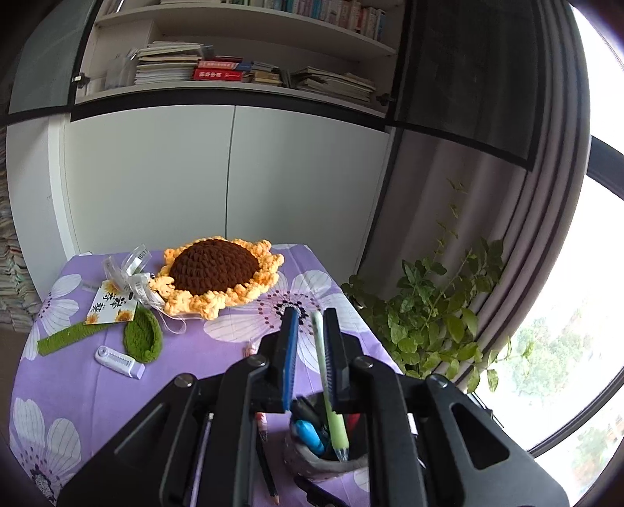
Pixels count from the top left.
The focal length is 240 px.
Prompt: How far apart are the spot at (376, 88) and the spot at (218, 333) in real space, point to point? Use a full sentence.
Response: The spot at (376, 88) and the spot at (218, 333) sit about 91.3 cm from each other.

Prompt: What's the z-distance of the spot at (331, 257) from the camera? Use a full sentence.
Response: The spot at (331, 257) sits 91.3 cm from the camera.

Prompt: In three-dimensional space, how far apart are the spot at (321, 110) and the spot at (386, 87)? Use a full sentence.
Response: Measured point to point, the spot at (321, 110) and the spot at (386, 87) are 29.4 cm apart.

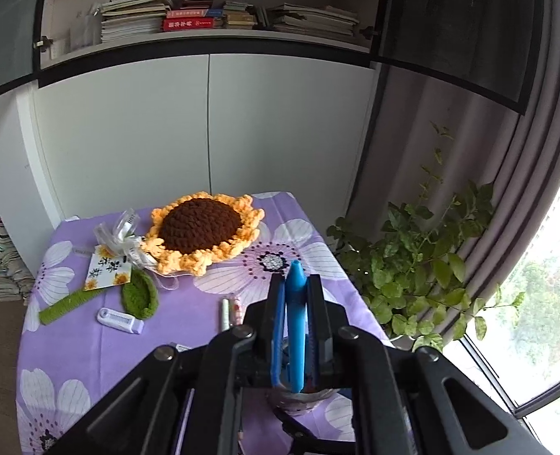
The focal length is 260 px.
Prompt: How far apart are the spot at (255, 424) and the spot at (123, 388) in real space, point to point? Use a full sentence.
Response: The spot at (255, 424) and the spot at (123, 388) sit about 25.4 cm from each other.

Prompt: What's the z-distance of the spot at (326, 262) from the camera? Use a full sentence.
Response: The spot at (326, 262) sits 43.7 cm from the camera.

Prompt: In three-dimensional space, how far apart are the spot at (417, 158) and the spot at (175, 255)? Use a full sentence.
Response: Measured point to point, the spot at (417, 158) and the spot at (175, 255) are 72.1 cm apart.

